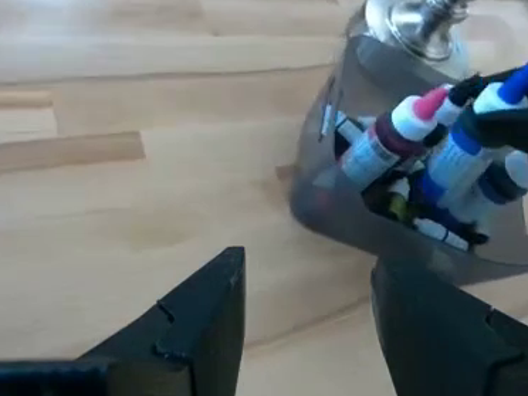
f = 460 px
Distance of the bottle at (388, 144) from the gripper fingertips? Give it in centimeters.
22.0 centimeters
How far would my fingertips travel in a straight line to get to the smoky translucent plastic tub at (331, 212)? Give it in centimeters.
21.5 centimeters
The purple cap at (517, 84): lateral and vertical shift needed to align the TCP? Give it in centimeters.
Right: 13.2 centimeters; up: 2.2 centimeters
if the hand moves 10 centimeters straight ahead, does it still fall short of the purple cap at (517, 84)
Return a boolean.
True
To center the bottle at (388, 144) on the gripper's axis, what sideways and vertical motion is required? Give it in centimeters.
Right: 6.9 centimeters; down: 2.2 centimeters
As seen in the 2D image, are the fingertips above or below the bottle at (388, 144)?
Below
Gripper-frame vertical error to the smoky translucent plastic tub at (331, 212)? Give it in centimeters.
Down: 7.0 centimeters
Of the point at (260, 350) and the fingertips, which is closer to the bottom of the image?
The point at (260, 350)
